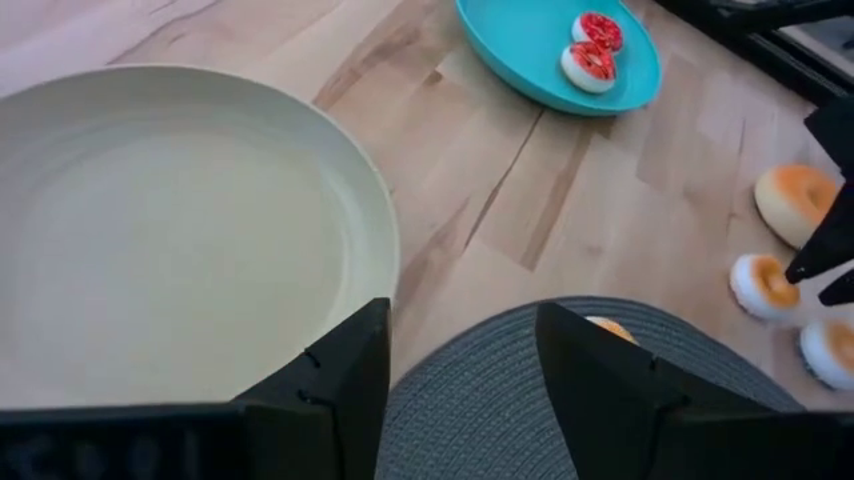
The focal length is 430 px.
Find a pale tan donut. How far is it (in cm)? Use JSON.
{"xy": [795, 192], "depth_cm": 35.6}
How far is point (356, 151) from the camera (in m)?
0.246
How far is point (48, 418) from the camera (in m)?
0.034
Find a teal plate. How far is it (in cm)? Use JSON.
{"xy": [517, 28], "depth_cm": 38.1}
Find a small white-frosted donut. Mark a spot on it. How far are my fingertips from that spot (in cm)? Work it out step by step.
Where the fingertips would meet: pixel (470, 319), depth: about 11.0 cm
Small white-frosted donut: pixel (766, 294), depth: about 30.2 cm
Forward = object depth - fingertip depth = 30.2 - 11.0 = 19.2 cm
Right of the fingertips: about 22.7 cm
Down from the fingertips: about 1.6 cm
Distance = sqrt(forward^2 + right^2 + down^2) = sqrt(19.2^2 + 22.7^2 + 1.6^2) = 29.8 cm
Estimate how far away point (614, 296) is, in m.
0.280
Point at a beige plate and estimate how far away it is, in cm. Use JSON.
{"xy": [200, 227], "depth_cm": 21.6}
